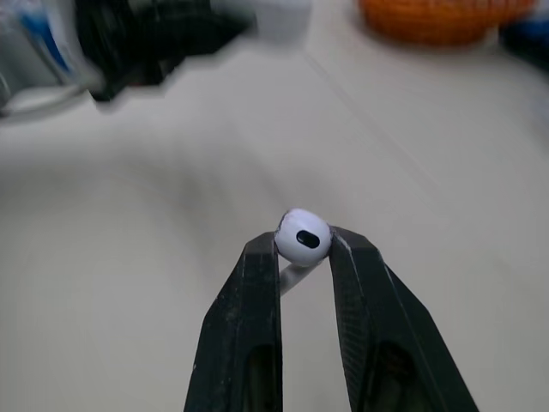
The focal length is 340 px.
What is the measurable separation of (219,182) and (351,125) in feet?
0.534

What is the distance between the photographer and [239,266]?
0.076 metres

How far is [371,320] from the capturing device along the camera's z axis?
6.2cm

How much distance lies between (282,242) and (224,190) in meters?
0.225

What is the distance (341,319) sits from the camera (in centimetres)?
7.7

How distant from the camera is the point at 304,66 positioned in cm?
44.7

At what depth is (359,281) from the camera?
6.9 cm

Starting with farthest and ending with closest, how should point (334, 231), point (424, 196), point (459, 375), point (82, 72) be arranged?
point (424, 196), point (82, 72), point (334, 231), point (459, 375)

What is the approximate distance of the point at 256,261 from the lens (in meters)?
0.076

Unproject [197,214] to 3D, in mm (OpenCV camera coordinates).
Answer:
(-70, 7, 294)

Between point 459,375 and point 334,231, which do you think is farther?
point 334,231

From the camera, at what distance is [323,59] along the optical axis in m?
0.459

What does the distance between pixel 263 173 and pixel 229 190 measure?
3.8 cm

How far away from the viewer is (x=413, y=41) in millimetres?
491

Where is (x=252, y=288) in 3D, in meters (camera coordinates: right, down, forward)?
(-0.005, 0.017, 0.069)

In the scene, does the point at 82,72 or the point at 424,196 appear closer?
the point at 82,72

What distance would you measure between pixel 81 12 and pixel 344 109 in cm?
28.0

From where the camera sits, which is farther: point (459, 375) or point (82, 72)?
point (82, 72)

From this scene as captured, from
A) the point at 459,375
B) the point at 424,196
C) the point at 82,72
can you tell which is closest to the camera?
the point at 459,375

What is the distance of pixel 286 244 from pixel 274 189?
22.2 centimetres

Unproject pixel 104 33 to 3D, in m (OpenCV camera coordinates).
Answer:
(-0.098, -0.097, 0.187)

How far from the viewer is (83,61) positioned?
0.196 meters
